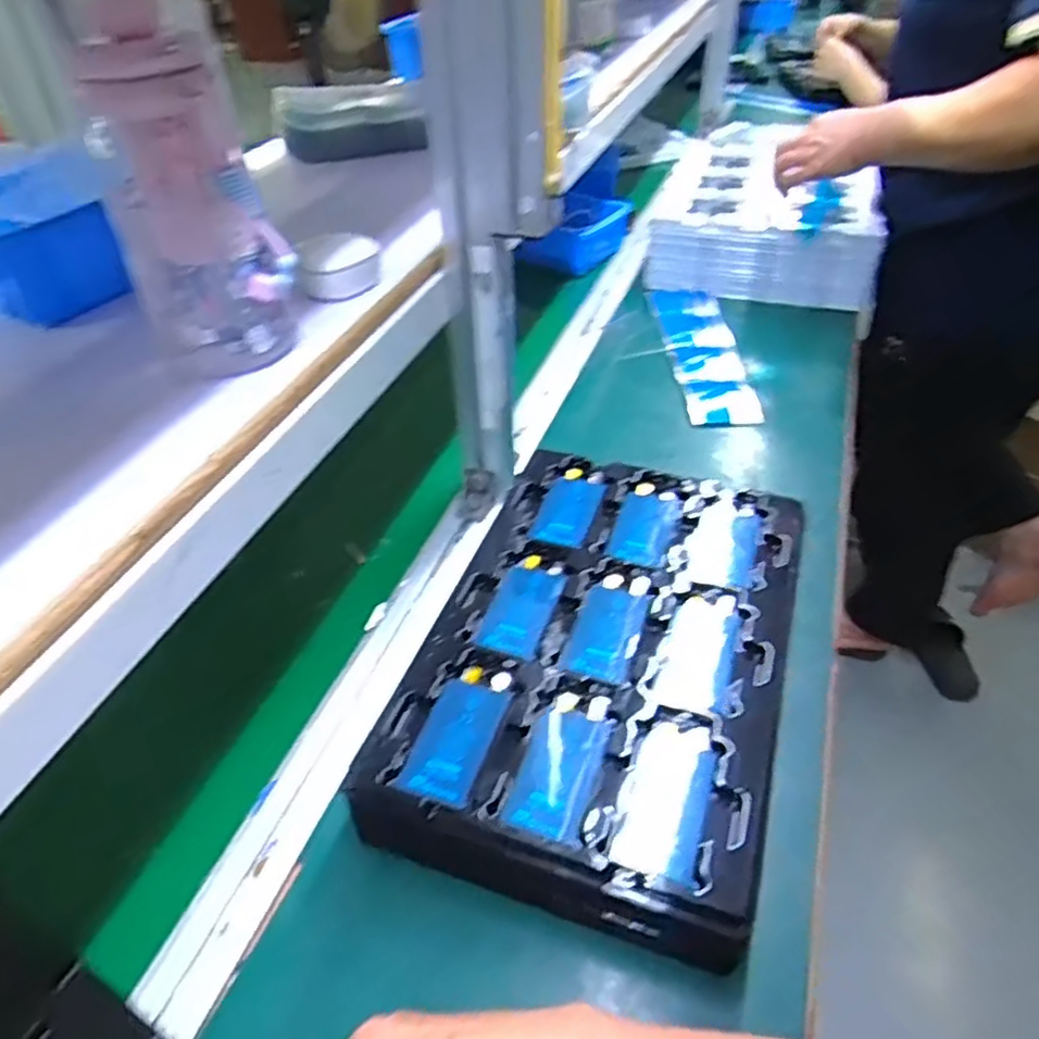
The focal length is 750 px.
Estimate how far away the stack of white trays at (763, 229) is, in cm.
105.3
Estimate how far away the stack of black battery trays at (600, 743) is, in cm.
52.8
